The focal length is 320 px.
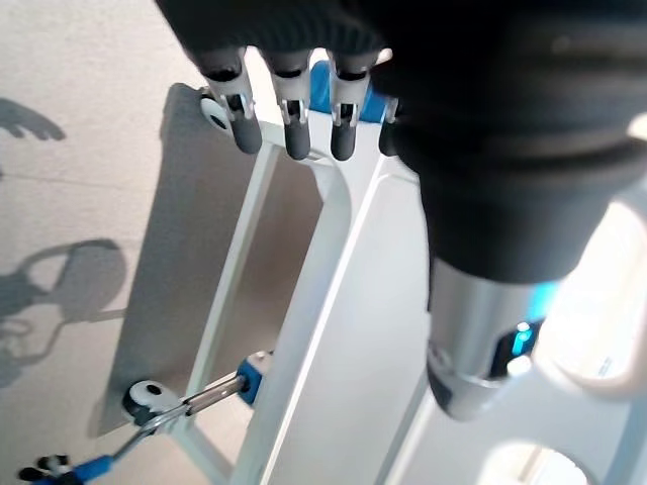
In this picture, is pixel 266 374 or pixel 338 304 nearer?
pixel 338 304

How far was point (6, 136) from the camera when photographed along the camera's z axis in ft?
1.45

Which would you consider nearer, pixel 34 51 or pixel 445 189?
pixel 445 189

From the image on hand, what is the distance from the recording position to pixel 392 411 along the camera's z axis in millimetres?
312

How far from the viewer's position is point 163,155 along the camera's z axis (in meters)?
0.62

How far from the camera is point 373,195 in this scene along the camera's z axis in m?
0.33

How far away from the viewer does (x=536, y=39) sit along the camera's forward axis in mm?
44

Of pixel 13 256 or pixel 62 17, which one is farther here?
pixel 13 256

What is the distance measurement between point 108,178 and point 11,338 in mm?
328

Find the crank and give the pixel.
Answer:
(153, 403)

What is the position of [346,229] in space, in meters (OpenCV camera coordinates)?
(0.017, -0.033, 0.337)

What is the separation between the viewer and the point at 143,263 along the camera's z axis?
0.68 metres

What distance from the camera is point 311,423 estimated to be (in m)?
0.35

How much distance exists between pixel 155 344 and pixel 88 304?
209 millimetres

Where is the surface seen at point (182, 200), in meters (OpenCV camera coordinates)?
(-0.326, -0.133, 0.695)

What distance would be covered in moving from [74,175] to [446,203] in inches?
25.89

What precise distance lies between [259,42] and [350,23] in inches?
0.98

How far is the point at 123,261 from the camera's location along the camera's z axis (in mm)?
650
